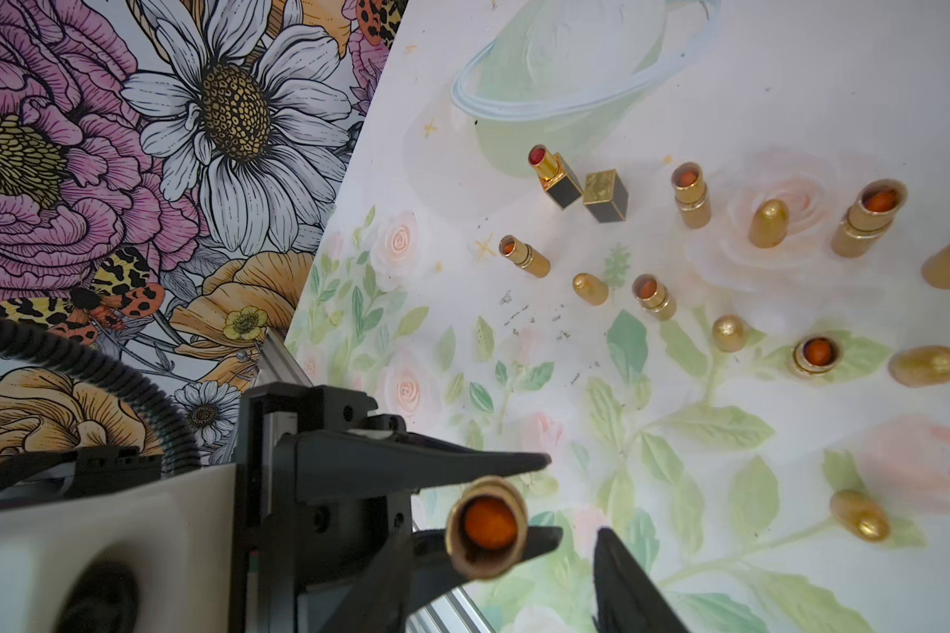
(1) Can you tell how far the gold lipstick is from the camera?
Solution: 8.1 cm
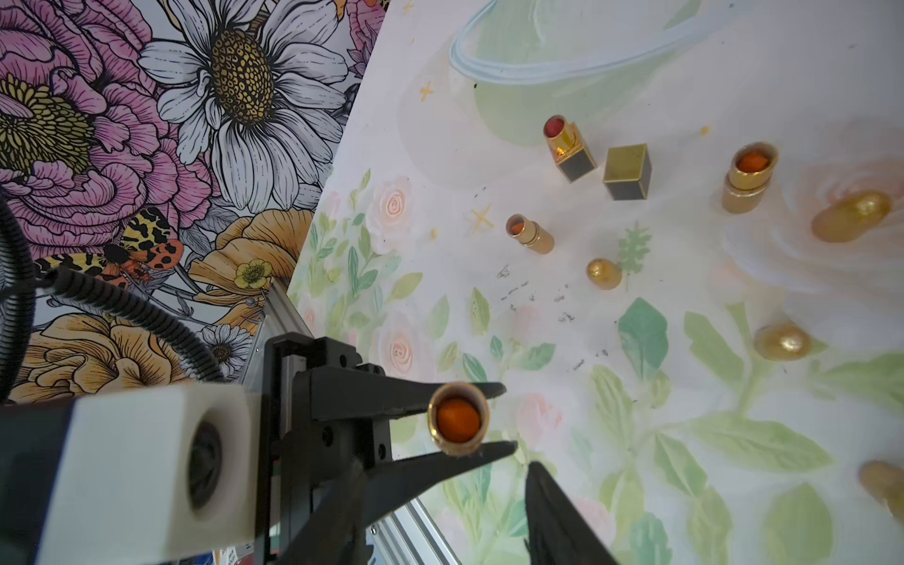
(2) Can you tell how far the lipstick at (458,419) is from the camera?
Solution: 10.5 cm
